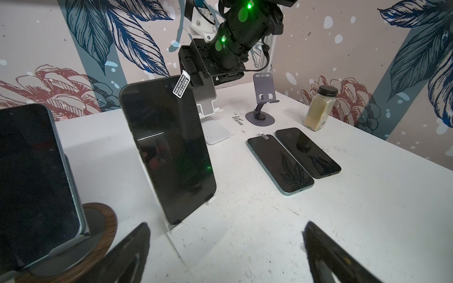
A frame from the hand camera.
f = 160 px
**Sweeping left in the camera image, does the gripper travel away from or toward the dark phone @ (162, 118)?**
Toward

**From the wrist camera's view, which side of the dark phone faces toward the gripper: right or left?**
Right

